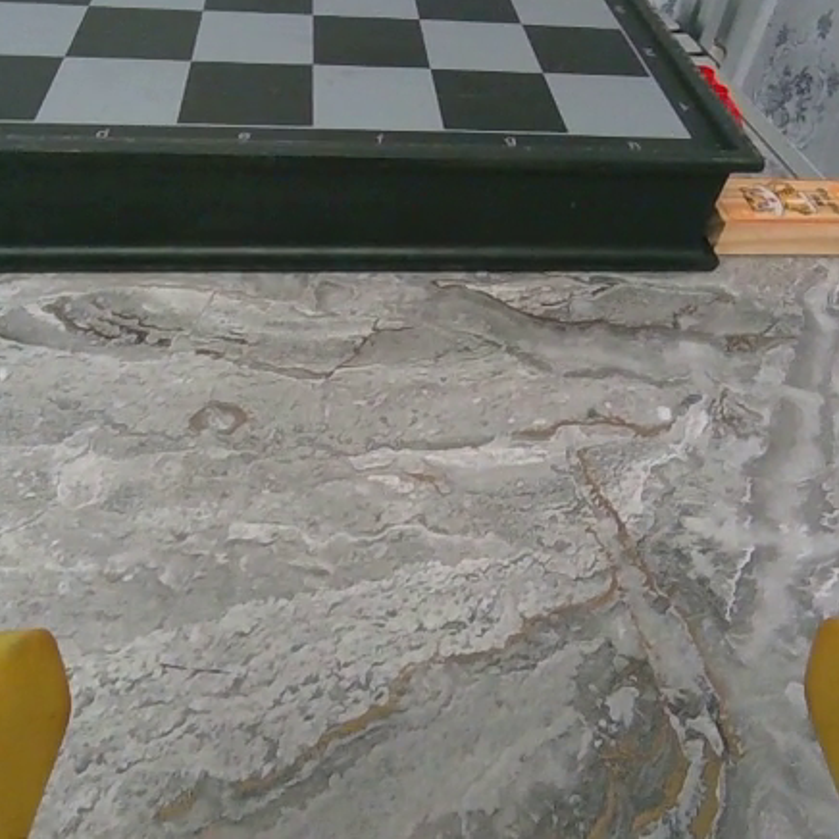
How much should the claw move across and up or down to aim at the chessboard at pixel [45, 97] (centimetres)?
11.6 cm to the left, 5.3 cm up.
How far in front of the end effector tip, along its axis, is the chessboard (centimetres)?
17.0 cm.
